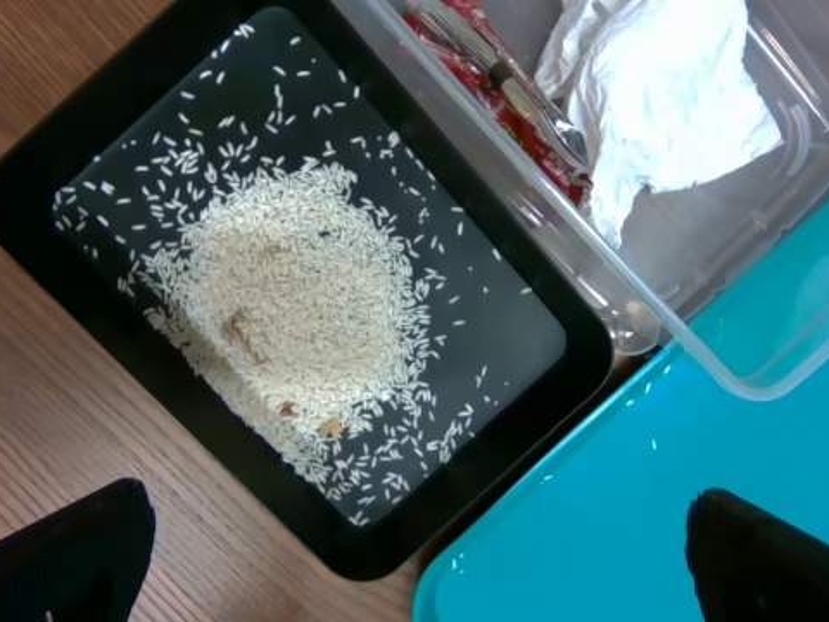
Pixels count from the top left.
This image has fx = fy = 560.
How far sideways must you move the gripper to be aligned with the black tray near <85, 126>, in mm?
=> Left by 164 millimetres.
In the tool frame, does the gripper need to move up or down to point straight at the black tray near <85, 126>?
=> Up.
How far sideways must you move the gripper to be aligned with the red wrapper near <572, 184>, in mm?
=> Right by 73 millimetres.
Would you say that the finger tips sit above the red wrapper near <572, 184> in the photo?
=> No.
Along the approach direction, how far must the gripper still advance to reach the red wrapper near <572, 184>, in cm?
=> 20.4 centimetres.
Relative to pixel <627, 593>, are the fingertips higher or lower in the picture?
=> Higher.
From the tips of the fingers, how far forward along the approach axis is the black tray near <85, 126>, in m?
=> 0.212 metres.
